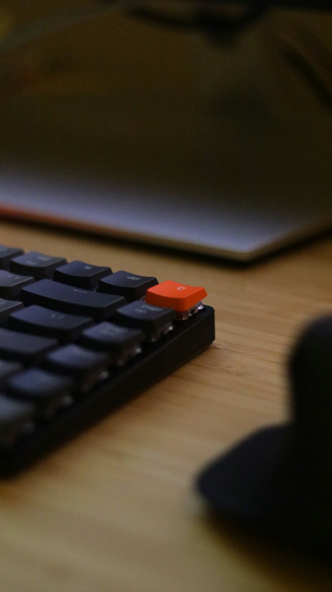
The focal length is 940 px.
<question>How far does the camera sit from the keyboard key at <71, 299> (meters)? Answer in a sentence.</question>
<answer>Its depth is about 0.290 metres.</answer>
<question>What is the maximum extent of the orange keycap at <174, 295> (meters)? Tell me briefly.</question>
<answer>About 0.019 metres, I think.</answer>
